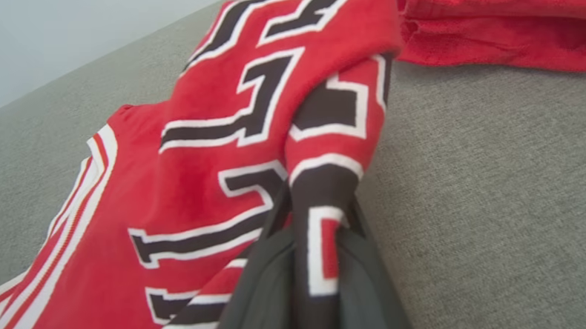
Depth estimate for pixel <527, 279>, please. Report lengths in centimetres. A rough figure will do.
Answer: 12 centimetres
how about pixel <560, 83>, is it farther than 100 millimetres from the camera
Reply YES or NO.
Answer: YES
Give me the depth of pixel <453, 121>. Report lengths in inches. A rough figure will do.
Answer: 7 inches
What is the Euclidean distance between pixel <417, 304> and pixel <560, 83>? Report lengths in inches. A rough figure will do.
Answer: 5 inches
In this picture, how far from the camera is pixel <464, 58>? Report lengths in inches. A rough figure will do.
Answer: 7 inches
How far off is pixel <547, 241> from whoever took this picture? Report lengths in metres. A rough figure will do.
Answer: 0.13 metres
